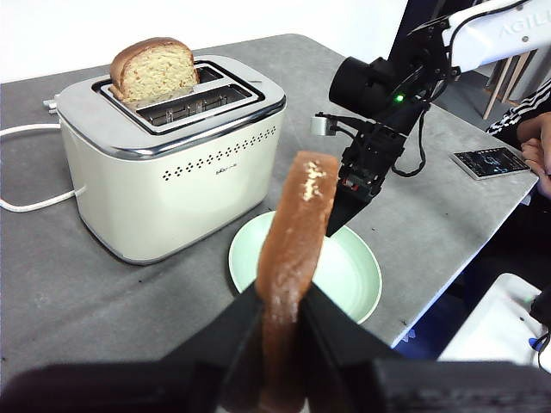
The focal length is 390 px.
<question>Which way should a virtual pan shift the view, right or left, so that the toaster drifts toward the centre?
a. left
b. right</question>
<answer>a</answer>
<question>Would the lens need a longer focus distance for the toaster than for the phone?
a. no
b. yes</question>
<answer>a</answer>
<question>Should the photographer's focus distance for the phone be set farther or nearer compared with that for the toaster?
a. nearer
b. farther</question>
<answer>b</answer>
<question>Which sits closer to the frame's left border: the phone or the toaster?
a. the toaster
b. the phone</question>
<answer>a</answer>
